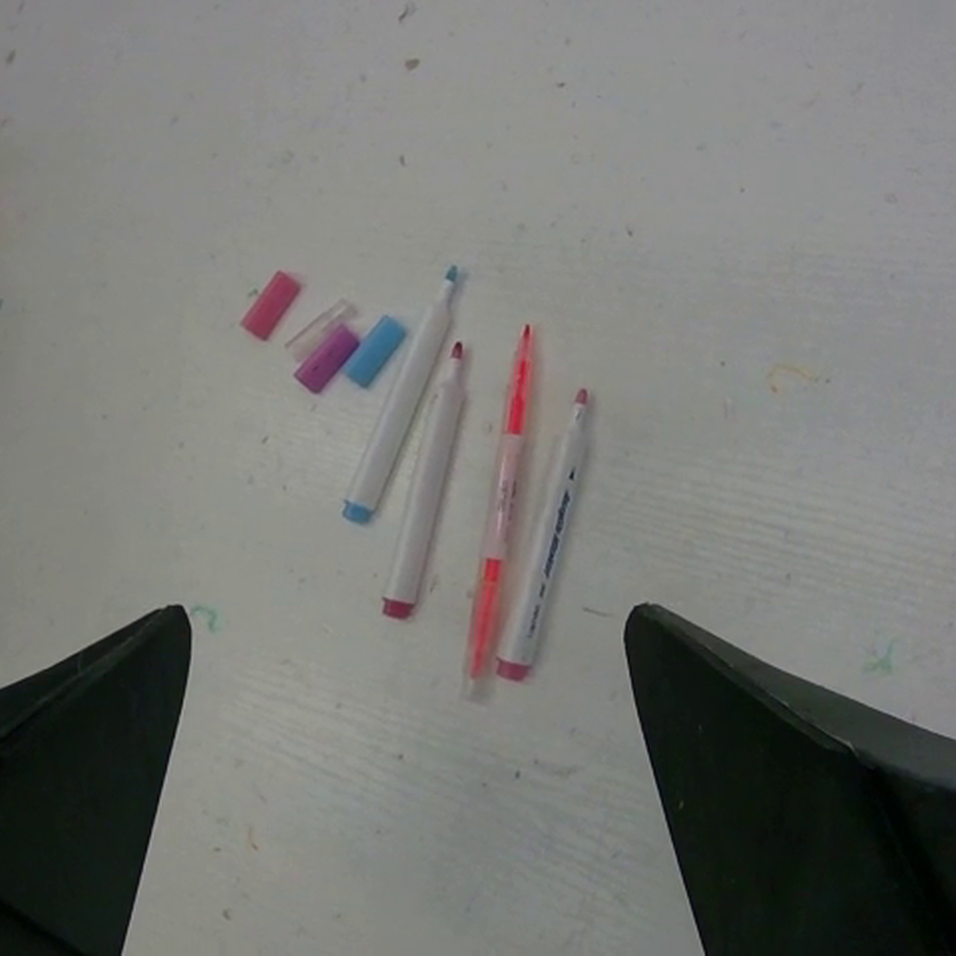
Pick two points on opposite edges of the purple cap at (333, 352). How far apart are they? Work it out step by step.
True span ≈ 3.0 cm
Endpoints: (304, 386), (351, 332)
Apparent span = √((351 - 304)² + (386 - 332)²) = 72 px
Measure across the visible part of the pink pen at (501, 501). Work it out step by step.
True span ≈ 14.2 cm
Endpoints: (475, 686), (527, 326)
Apparent span = √((527 - 475)² + (686 - 326)²) = 364 px
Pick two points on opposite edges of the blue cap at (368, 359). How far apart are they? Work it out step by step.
True span ≈ 3.1 cm
Endpoints: (353, 381), (396, 321)
Apparent span = √((396 - 353)² + (381 - 321)²) = 74 px
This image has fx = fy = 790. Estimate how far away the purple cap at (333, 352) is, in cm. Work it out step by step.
Distance from the camera = focal length × true span / apparent span = 790 × 3.0 / 72 = 32.9 cm
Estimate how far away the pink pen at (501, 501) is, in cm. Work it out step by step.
Distance from the camera = focal length × true span / apparent span = 790 × 14.2 / 364 = 30.8 cm
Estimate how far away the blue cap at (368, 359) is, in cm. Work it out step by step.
Distance from the camera = focal length × true span / apparent span = 790 × 3.1 / 74 = 33.1 cm
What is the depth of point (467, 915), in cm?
28.6
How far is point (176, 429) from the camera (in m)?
0.363
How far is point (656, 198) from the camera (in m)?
0.303
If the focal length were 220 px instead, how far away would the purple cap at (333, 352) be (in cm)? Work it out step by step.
Distance from the camera = focal length × true span / apparent span = 220 × 3.0 / 72 = 9.2 cm
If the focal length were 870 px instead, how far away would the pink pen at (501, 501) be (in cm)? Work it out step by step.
Distance from the camera = focal length × true span / apparent span = 870 × 14.2 / 364 = 33.9 cm
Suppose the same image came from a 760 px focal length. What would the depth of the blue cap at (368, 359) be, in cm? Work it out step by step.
Distance from the camera = focal length × true span / apparent span = 760 × 3.1 / 74 = 31.8 cm
